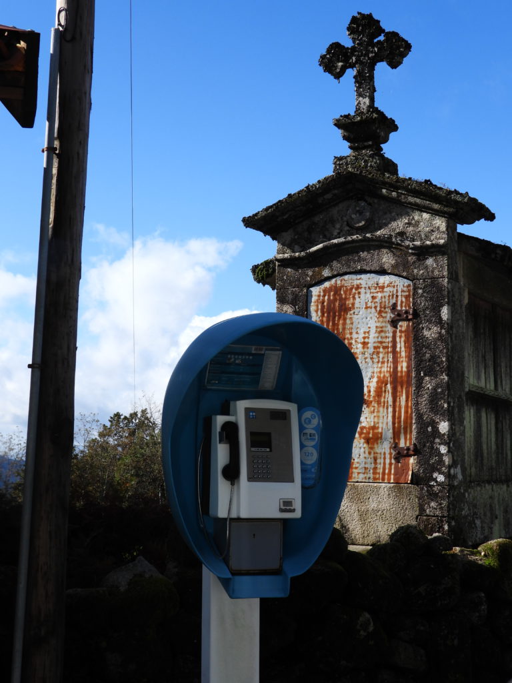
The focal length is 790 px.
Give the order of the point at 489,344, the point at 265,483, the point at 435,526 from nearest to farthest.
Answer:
the point at 265,483 < the point at 435,526 < the point at 489,344

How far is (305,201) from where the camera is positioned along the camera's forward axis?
7.94 metres

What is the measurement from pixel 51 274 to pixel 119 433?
242 inches

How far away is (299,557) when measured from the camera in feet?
15.2

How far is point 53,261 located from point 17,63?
4.14 feet

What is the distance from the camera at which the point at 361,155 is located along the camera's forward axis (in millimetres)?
8234

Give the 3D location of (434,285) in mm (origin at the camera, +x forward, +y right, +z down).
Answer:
(7344, 1660, -518)

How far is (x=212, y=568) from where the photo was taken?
420 cm

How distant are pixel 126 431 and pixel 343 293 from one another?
14.0 feet

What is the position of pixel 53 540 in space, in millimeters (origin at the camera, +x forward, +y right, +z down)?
(4391, -1126, 1107)

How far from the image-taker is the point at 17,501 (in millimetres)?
5340

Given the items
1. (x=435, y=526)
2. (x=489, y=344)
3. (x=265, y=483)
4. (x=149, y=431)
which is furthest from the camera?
(x=149, y=431)

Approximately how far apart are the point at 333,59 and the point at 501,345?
368 cm

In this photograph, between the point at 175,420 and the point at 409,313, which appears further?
the point at 409,313

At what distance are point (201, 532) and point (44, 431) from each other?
106 cm

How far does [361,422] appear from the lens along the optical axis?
7.40 metres

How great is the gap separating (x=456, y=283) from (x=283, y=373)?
3.23m

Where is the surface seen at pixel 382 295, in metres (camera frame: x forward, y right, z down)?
(7.52, 1.20, -0.44)

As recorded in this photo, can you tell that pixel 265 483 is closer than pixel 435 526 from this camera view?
Yes

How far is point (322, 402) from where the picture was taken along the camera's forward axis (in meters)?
4.99

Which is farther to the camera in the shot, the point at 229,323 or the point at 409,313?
the point at 409,313

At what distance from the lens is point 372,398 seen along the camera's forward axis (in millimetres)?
7441

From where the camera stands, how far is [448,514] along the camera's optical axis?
23.1 ft
